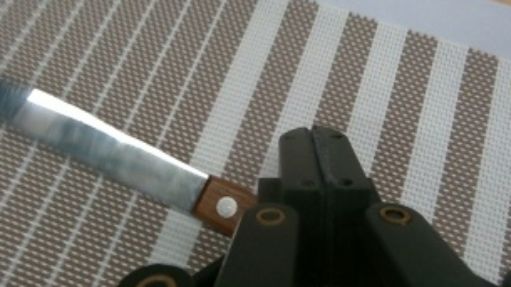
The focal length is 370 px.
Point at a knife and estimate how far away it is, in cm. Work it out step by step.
Pixel: (131, 163)
Edges: (79, 160), (98, 120)
Apparent span = √((98 - 79)² + (160 - 120)²) = 44 px
Real span ≈ 1.5 cm
Depth = focal length × real span / apparent span = 370 × 1.5 / 44 = 12.6 cm
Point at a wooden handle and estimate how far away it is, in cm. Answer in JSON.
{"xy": [225, 198], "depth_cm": 10.1}
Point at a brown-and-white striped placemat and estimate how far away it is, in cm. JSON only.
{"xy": [210, 62], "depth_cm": 13.0}
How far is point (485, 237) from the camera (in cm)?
11.3
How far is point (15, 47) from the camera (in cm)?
13.1
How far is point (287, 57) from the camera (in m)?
0.131
